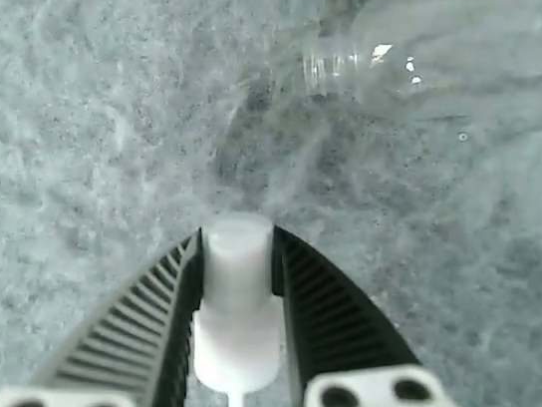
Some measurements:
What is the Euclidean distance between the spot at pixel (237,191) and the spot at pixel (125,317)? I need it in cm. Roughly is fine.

8 cm

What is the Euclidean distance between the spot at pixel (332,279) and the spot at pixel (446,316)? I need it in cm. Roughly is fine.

8 cm

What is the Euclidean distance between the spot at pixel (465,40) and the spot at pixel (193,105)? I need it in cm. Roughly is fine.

10 cm

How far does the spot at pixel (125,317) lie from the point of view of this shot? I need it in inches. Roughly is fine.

4 in

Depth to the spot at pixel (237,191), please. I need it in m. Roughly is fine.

0.17 m

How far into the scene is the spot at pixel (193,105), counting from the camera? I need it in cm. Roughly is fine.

16 cm

